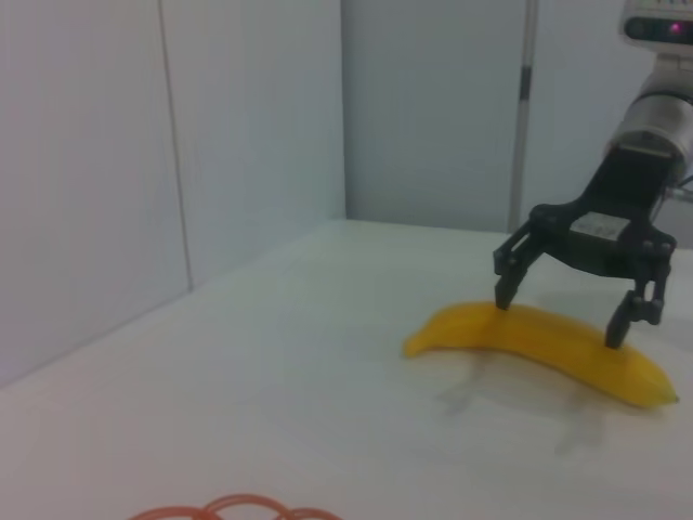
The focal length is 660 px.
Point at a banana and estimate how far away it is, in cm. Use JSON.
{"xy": [476, 325], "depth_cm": 49.8}
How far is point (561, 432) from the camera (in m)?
0.400
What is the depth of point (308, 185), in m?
0.841
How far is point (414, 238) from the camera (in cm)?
81.5
